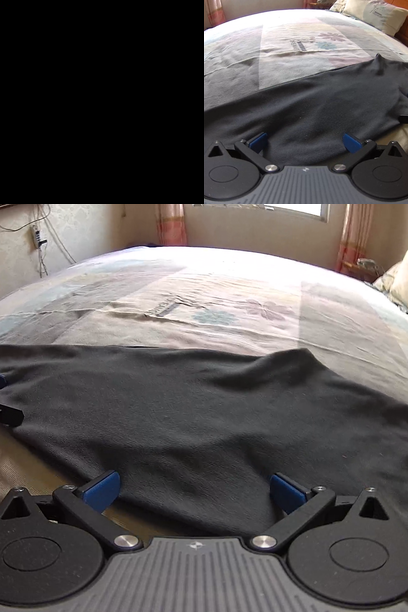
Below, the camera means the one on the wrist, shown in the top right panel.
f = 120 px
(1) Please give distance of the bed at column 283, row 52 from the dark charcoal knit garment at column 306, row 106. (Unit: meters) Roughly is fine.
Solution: My estimate is 0.20 meters.
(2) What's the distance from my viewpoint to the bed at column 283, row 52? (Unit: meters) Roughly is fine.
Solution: That's 0.29 meters.
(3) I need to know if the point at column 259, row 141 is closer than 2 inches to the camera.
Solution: nope
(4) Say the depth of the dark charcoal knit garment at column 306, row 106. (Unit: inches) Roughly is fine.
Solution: Estimated at 7 inches.
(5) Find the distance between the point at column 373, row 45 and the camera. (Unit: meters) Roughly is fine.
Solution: Roughly 0.41 meters from the viewpoint.
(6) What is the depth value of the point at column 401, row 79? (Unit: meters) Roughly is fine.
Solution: Looks like 0.26 meters.
